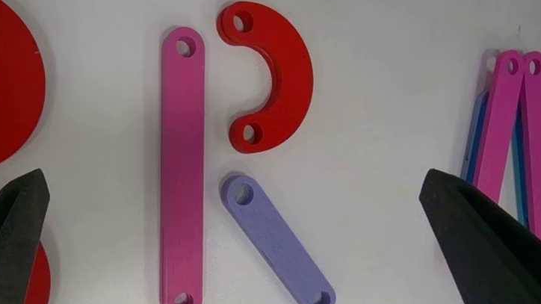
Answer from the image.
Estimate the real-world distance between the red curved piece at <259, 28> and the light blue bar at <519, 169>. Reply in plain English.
The red curved piece at <259, 28> and the light blue bar at <519, 169> sit about 19.3 centimetres from each other.
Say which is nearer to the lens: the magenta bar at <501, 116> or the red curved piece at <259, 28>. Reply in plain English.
Out of the magenta bar at <501, 116> and the red curved piece at <259, 28>, closest to the camera is the red curved piece.
